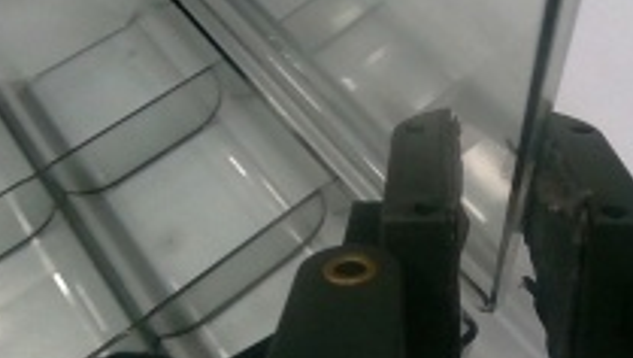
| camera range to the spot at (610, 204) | 7.5 cm |
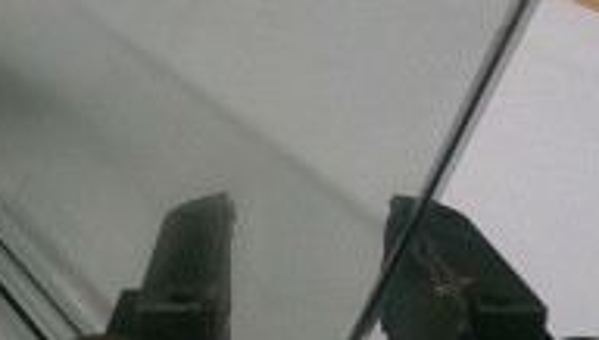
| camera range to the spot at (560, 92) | 30.1 cm |
